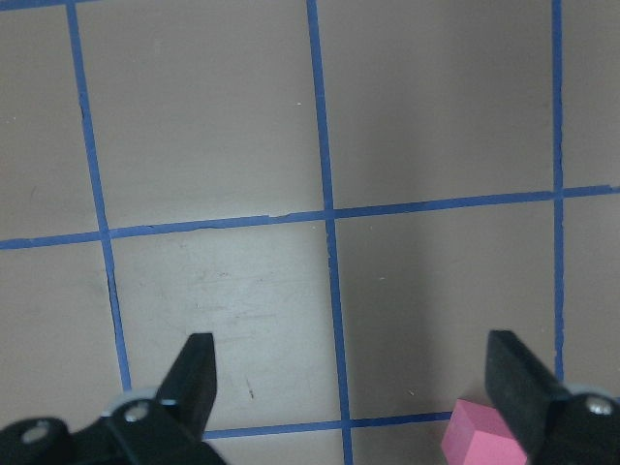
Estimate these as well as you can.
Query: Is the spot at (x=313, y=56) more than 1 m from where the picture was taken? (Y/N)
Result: N
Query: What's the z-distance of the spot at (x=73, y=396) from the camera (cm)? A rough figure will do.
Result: Its depth is about 50 cm.
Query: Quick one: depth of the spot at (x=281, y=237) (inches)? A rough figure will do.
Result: About 19 in from the camera.
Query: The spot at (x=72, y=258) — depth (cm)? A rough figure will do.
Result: Looks like 48 cm.
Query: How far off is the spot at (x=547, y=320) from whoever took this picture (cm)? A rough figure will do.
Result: I'd estimate 49 cm.
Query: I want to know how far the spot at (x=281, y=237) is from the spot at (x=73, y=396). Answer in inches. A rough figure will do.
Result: Just about 12 in.
